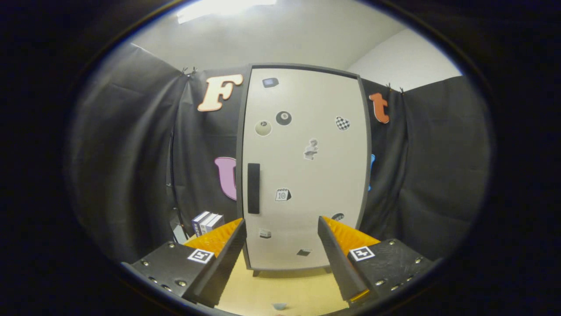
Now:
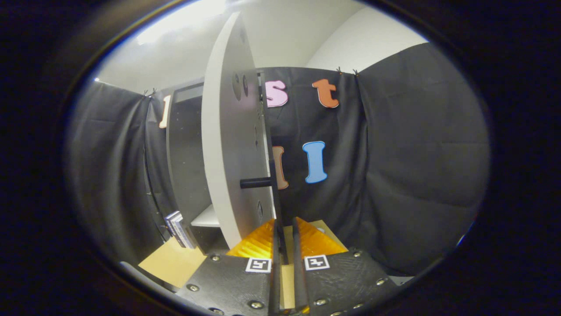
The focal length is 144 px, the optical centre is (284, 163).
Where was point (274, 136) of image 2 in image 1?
hidden
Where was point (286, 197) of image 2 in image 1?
hidden
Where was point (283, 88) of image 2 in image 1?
hidden
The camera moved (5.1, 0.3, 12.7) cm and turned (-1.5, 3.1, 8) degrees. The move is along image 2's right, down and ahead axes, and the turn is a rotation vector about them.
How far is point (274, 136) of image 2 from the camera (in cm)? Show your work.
Match in image 1: hidden, so can't triangulate
Estimated depth ≈ 82.9 cm
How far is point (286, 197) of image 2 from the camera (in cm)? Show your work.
Match in image 1: hidden, so can't triangulate
Estimated depth ≈ 88.3 cm
